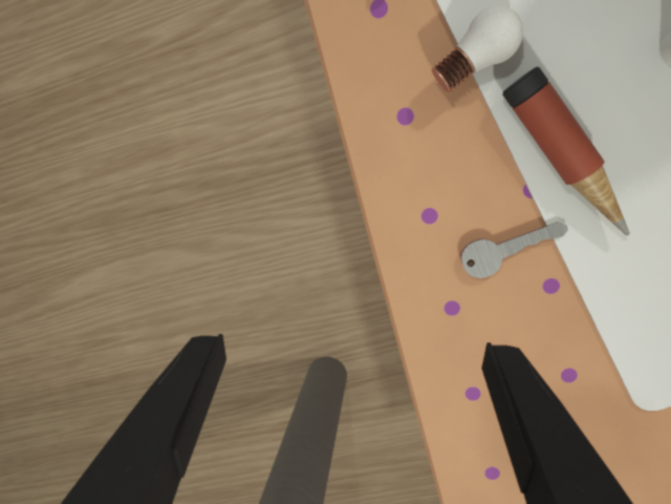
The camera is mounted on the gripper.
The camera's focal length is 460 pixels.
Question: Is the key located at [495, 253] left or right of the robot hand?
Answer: right

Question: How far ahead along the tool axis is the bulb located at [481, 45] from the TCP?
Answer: 12.9 centimeters

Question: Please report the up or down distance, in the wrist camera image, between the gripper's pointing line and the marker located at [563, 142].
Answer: up 1.9 centimeters

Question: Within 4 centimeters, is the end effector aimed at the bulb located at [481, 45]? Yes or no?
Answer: no

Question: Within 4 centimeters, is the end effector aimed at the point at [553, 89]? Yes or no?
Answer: no

